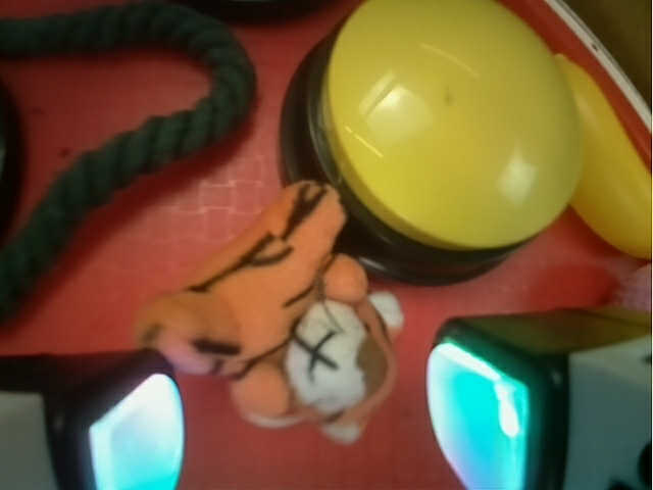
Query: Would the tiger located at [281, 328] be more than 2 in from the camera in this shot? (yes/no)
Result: Yes.
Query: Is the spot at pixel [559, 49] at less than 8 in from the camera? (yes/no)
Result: Yes.
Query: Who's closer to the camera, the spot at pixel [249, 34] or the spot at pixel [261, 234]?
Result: spot at pixel [261, 234]
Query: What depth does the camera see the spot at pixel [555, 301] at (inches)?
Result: 4.6
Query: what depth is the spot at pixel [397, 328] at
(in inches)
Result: 3.5
